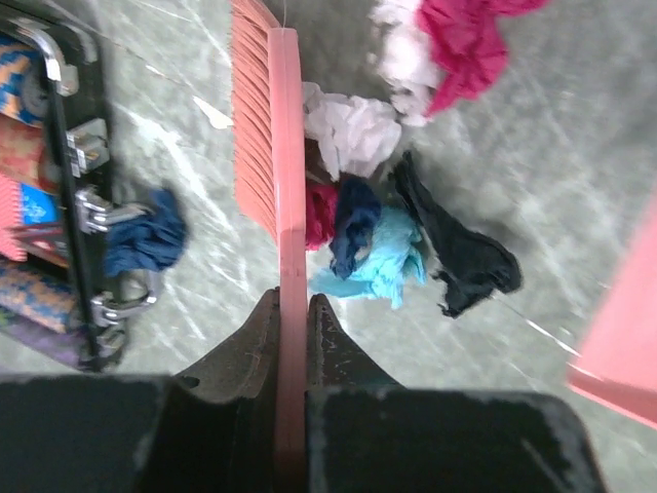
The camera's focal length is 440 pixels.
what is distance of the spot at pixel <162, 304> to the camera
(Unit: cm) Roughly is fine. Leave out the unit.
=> 36
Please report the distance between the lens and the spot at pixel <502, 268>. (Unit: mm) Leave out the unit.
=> 209
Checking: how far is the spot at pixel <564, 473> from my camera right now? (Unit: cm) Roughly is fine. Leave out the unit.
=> 3
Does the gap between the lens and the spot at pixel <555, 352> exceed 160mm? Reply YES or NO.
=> YES
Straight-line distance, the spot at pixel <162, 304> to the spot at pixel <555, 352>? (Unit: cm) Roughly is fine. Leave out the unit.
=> 28
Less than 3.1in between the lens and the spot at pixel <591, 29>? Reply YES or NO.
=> NO
